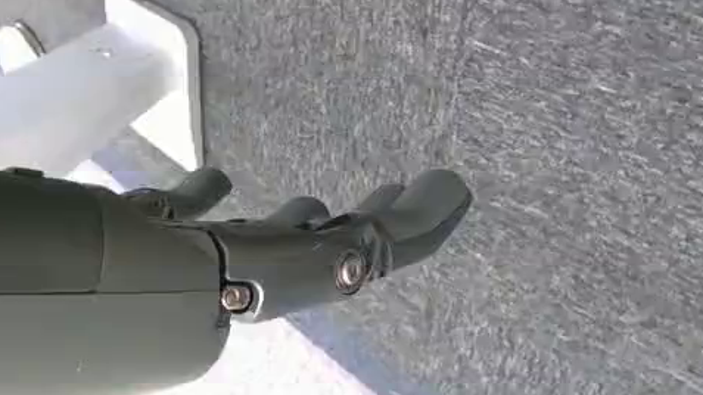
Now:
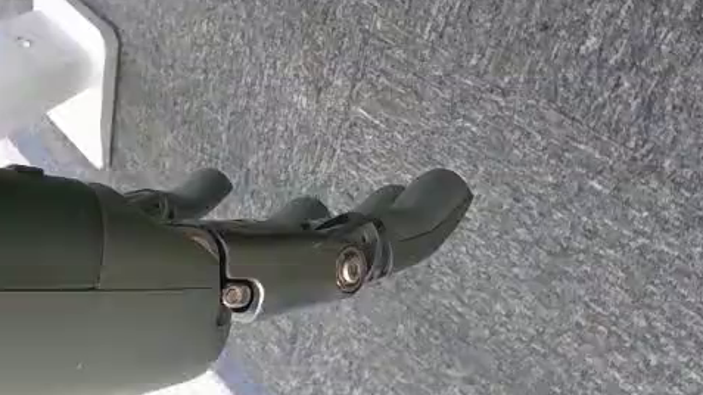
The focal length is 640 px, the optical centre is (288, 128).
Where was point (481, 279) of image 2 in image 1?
[648, 203]
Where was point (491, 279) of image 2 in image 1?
[661, 200]
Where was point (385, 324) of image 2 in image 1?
[536, 278]
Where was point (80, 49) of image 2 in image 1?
[159, 50]
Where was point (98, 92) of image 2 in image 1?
[182, 93]
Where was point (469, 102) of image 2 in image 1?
[607, 1]
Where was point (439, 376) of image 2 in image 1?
[610, 326]
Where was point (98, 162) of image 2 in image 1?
[192, 167]
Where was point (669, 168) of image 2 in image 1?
out of view
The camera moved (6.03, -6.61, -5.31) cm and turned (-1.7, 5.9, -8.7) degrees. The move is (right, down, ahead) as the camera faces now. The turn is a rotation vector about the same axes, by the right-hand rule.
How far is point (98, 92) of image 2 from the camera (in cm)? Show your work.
Same point in image 1: (182, 93)
Lens distortion: small
Corrected for the turn = (182, 93) rotated by (1.7, -5.9, 8.7) degrees = (121, 52)
Shift in y = 52 - 92 = -40 px
Pixels from centre = 52 - 128 = -76 px
Depth = (focal length × move down - pixels from centre × move ahead) / shift = (640 × (-6.61) - (-76) × (-5.31)) / (-40) = (-4230.4 - 403.56) / (-40) = -4633.96 / (-40) = 115.8 cm
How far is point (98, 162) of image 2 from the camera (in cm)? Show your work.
Same point in image 1: (192, 167)
Lens distortion: small
Corrected for the turn = (192, 167) rotated by (1.7, -5.9, 8.7) degrees = (120, 128)
Shift in y = 128 - 162 = -34 px
Pixels from centre = 128 - 128 = 0 px
Depth = (focal length × move down - pixels from centre × move ahead) / shift = (640 × (-6.61) - 0 × (-5.31)) / (-34) = (-4230.4 - 0) / (-34) = -4230.4 / (-34) = 124.4 cm
